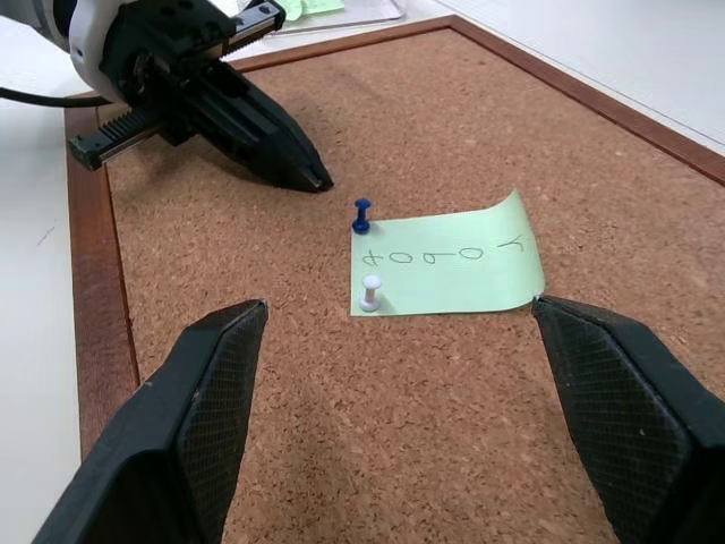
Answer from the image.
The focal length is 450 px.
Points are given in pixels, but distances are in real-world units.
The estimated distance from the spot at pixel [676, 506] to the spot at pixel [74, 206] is 240 millimeters.
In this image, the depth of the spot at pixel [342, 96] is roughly 273 millimeters.
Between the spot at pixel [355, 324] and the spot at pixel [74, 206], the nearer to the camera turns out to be the spot at pixel [355, 324].
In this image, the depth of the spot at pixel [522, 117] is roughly 250 millimeters.
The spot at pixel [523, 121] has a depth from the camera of 247 millimeters.
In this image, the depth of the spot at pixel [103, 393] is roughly 143 millimeters.
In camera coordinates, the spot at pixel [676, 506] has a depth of 60 millimeters.
